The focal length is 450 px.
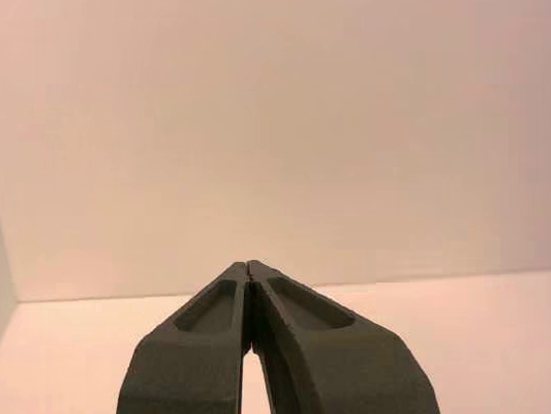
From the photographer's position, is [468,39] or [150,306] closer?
[468,39]

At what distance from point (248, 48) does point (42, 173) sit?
10.71 inches

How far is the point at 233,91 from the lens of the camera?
48.4cm

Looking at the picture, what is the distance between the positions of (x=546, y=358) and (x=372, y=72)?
1.250 feet

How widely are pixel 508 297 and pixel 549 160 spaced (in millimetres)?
186

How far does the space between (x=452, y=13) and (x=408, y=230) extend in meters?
0.26

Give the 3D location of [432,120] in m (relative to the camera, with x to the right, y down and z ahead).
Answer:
(0.178, -0.100, 0.540)

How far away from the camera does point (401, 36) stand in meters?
0.49

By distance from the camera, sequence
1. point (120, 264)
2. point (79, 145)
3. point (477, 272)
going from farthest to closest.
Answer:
point (477, 272) → point (120, 264) → point (79, 145)

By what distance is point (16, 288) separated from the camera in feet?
1.81

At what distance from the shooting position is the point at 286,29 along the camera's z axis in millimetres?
464

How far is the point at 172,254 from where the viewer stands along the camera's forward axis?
567 mm

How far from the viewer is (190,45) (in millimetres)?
453

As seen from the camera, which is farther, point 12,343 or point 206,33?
point 12,343

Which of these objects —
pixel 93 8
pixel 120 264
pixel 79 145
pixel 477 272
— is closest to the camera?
pixel 93 8

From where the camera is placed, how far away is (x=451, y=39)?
1.637 feet

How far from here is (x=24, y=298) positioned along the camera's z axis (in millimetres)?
564

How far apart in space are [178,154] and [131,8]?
0.16 meters

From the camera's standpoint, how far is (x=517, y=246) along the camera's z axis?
64.7 cm

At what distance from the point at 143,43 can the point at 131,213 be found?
20.0 cm

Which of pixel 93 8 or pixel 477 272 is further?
pixel 477 272

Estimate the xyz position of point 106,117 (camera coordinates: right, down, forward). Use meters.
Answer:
(-0.185, -0.098, 0.472)

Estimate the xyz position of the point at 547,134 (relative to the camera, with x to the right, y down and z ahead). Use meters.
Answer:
(0.319, -0.087, 0.571)
